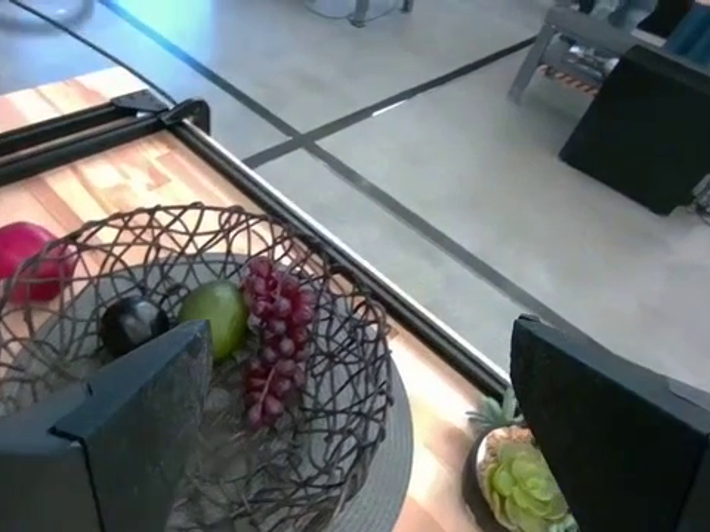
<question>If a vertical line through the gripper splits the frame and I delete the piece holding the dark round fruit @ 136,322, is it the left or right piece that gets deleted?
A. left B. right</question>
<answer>A</answer>
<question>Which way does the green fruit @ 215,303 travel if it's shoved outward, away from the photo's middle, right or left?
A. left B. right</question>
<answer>A</answer>
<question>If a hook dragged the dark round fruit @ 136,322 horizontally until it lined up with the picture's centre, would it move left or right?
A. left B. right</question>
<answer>B</answer>
